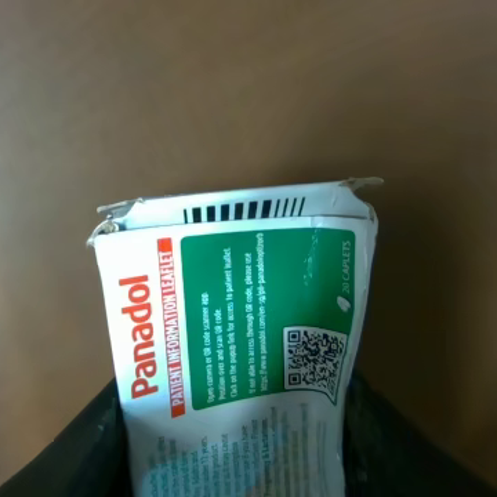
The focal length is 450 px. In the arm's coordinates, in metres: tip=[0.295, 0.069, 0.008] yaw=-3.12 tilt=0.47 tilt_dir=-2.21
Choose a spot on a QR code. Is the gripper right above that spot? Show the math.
QR code: pixel (315, 347)
Where the gripper would land: (225, 411)
Offset right in the picture ≈ 0.011 m
Offset up in the picture ≈ 0.018 m
Picture right, in the arm's axes = (cos(yaw), sin(yaw)) = (cos(-3.12), sin(-3.12)) = (-1.000, -0.022)
Picture up, in the arm's axes = (-sin(yaw), cos(yaw)) = (0.022, -1.000)
Move = offset right × picture right + offset up × picture up = 0.011 × (-1.000, -0.022) + 0.018 × (0.022, -1.000) = (-0.011, -0.018) m
Target = tip + move = (0.295, 0.069) + (-0.011, -0.018) = (0.284, 0.051) m
Length of the move = √((-0.011)² + (-0.018)²) = 0.021 m
Lined up (within 0.02 m)? 0.021 ≥ 0.02, so no
